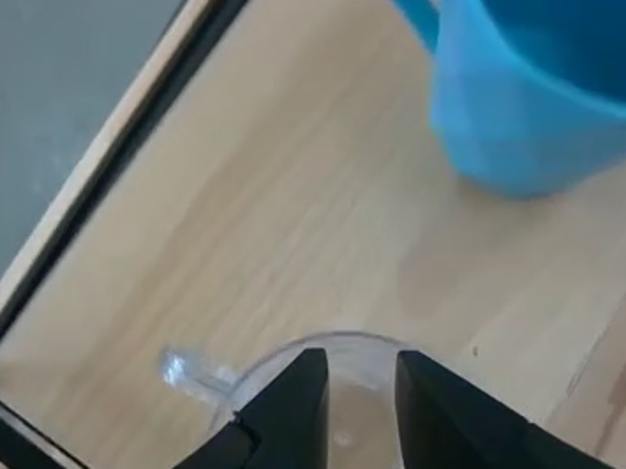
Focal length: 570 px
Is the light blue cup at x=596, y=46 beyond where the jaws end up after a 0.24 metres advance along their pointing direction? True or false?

False.

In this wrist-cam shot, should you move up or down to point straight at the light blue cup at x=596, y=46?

up

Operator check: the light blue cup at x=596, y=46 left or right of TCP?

right

